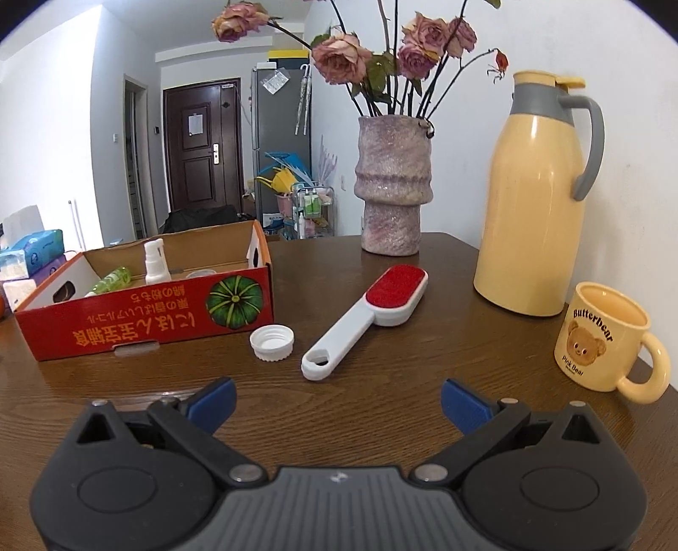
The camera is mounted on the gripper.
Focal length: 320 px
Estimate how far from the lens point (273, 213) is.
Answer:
288.7 centimeters.
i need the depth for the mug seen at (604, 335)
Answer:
20.6 centimeters.
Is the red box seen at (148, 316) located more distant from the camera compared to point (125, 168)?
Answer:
No.
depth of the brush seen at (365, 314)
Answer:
32.2 centimeters.
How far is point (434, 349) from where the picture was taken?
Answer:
30.0 centimeters.
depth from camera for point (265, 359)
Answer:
28.4 centimeters.
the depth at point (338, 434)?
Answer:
21.2 centimeters.
